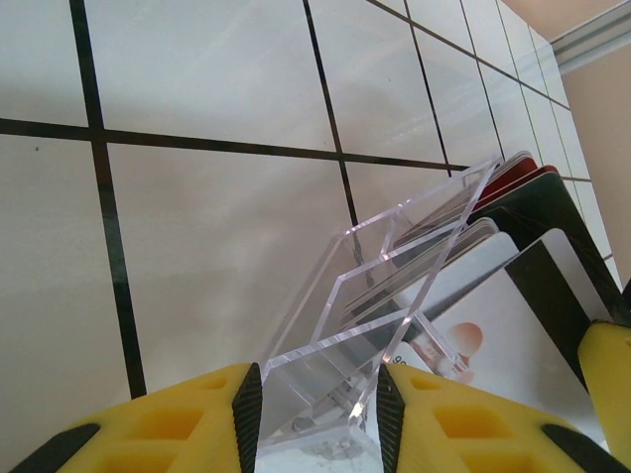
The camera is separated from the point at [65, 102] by ten centimetres.
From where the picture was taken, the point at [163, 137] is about twelve centimetres away.
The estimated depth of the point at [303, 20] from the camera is eighteen centimetres.
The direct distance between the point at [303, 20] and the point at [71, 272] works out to fifteen centimetres.
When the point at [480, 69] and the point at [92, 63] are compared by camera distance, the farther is the point at [480, 69].
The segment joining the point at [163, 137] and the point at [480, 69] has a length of thirty centimetres.
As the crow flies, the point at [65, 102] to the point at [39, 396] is seven centimetres.
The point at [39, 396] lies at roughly nine centimetres from the camera.
